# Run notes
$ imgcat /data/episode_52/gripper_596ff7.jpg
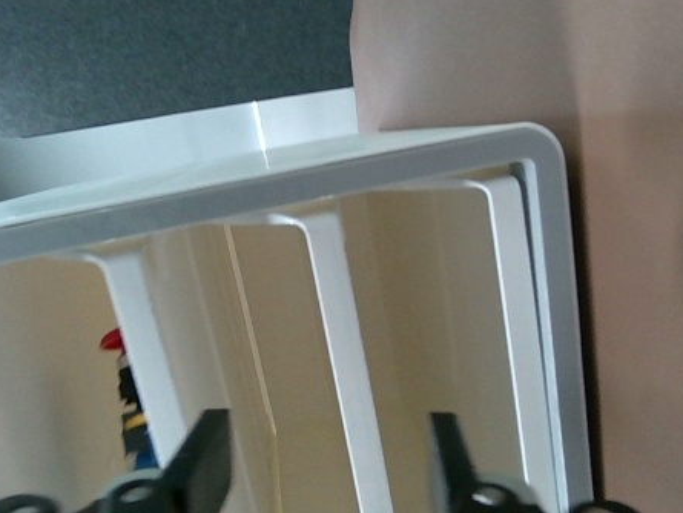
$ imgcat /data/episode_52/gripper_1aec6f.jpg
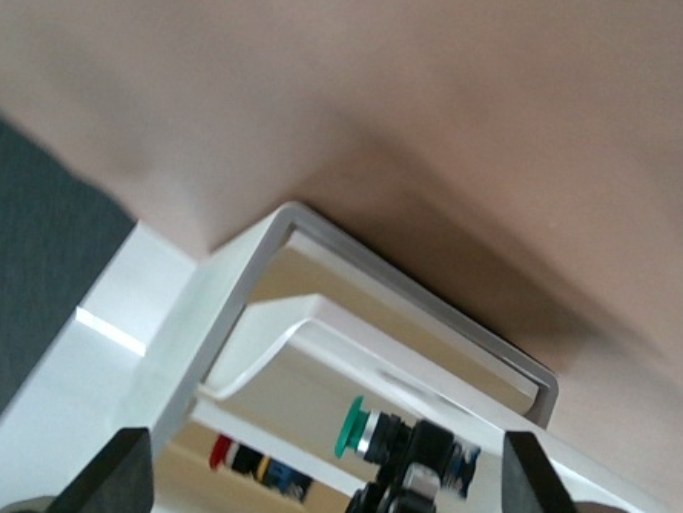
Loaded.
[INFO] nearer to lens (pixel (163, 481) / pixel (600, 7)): pixel (600, 7)
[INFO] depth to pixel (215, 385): 36.7 centimeters
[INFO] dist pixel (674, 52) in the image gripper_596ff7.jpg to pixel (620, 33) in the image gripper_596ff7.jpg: 2.4 centimeters
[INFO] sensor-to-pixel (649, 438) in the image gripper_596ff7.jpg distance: 19.3 centimeters
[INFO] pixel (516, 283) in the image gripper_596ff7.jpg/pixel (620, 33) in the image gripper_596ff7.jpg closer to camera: pixel (620, 33) in the image gripper_596ff7.jpg
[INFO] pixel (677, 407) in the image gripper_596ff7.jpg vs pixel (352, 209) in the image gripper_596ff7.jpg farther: pixel (352, 209) in the image gripper_596ff7.jpg
